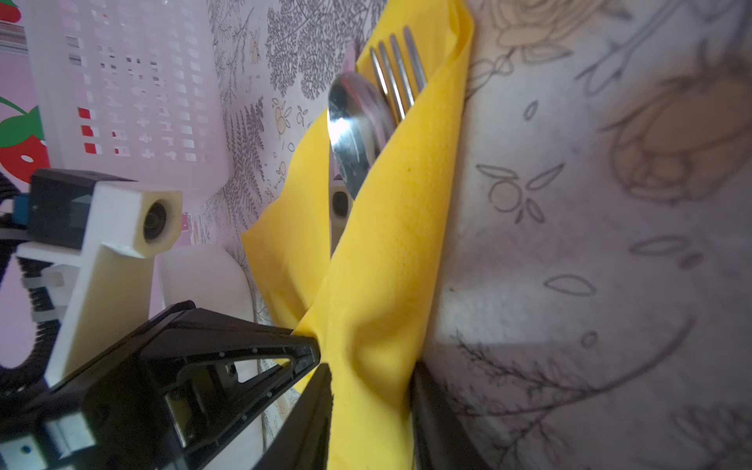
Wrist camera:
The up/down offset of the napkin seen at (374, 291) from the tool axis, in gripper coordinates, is 3.1 cm up.
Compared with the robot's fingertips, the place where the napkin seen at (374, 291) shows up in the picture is higher.
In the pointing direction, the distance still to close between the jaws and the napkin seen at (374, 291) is 0.7 cm.
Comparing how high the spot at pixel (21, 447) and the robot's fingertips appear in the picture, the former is lower.
